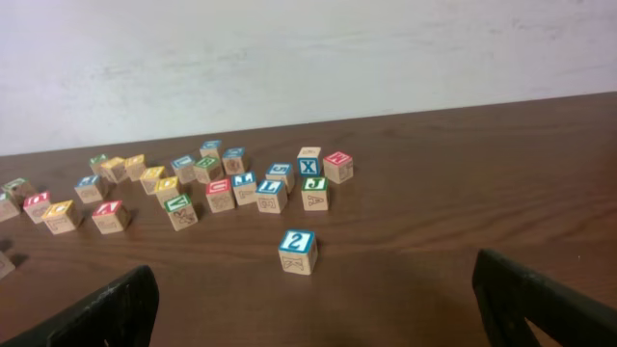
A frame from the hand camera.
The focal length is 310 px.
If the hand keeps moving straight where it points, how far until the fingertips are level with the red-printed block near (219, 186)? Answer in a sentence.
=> In the gripper's forward direction, the gap from the tips to the red-printed block near (219, 186) measures 28.8 centimetres.
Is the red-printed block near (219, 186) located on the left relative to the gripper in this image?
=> yes
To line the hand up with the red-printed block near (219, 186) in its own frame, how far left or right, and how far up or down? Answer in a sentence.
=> Aligning the claw with the red-printed block near (219, 186) in the end effector's frame takes 11.3 centimetres left and 11.4 centimetres down.
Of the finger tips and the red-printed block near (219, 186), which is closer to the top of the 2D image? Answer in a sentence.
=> The red-printed block near (219, 186) is closer to the top edge than the finger tips.
